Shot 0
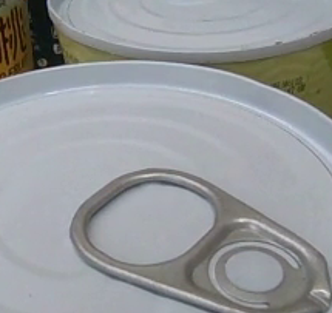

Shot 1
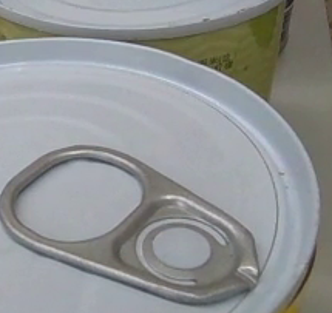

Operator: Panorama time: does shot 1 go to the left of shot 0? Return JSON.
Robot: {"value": "no"}
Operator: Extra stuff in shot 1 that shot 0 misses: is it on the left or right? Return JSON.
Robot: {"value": "right"}
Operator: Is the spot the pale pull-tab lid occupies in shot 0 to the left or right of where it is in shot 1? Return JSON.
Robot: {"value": "right"}
